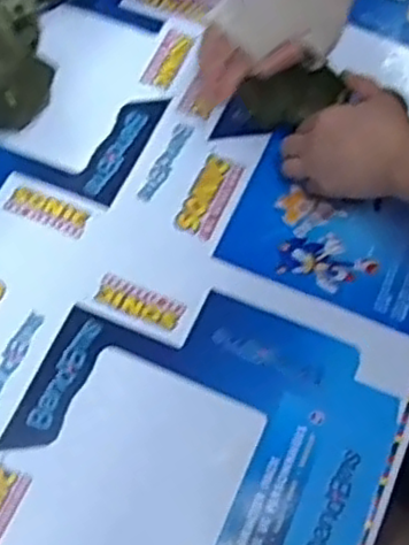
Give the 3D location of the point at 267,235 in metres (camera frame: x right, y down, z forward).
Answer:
(0.056, -0.031, 0.727)

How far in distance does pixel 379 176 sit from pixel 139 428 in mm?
282

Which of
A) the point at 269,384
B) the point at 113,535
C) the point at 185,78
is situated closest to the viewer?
the point at 113,535

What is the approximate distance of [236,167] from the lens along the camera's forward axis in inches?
30.24

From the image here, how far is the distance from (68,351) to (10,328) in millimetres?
54

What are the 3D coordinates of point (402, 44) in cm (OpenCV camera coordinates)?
(20.0, -22.7, 86.4)

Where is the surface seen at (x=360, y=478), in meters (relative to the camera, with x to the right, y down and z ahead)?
(0.126, 0.167, 0.612)

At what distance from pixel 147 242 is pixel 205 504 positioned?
0.813 feet

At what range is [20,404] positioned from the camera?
607 millimetres

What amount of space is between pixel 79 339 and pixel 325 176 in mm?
250

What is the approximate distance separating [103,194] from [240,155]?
5.63 inches

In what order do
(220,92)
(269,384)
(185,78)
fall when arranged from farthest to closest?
(185,78), (220,92), (269,384)

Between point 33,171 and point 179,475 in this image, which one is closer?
point 179,475

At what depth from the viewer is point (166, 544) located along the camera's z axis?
56.5cm

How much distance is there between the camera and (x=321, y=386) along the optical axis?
2.139 ft

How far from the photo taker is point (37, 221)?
0.703m

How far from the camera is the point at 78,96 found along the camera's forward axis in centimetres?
79.1

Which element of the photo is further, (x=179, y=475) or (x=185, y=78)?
(x=185, y=78)

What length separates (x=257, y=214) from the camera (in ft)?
2.413

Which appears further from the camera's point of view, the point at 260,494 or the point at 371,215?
the point at 371,215

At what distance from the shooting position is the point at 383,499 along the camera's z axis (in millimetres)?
599

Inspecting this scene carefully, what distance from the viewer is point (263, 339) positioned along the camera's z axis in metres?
0.672

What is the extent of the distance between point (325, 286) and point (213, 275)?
10.3 centimetres
